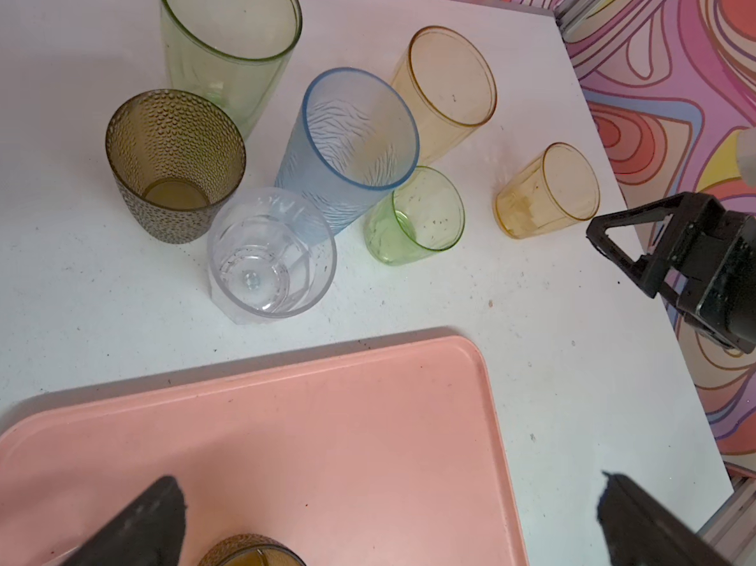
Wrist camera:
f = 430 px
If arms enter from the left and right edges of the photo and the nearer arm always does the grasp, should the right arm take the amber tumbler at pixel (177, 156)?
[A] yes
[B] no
B
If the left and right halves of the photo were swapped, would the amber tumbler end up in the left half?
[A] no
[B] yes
A
